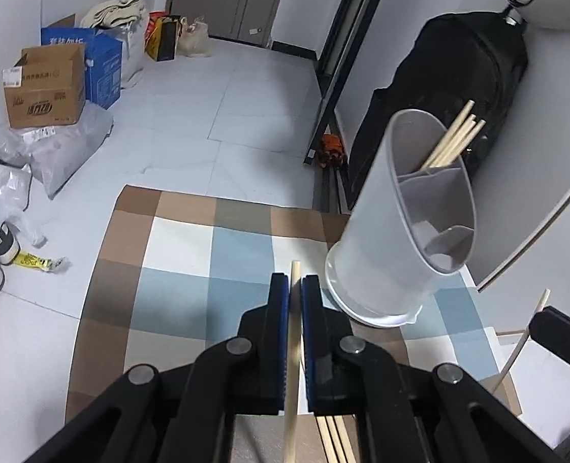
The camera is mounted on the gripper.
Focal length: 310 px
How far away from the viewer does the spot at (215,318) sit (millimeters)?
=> 258 mm
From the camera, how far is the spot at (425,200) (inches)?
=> 10.2 in
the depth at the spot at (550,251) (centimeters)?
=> 40.2 cm
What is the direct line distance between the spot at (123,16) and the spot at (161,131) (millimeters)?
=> 539 mm
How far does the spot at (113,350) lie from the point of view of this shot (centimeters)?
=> 20.9 cm
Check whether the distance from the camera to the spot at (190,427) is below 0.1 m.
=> yep
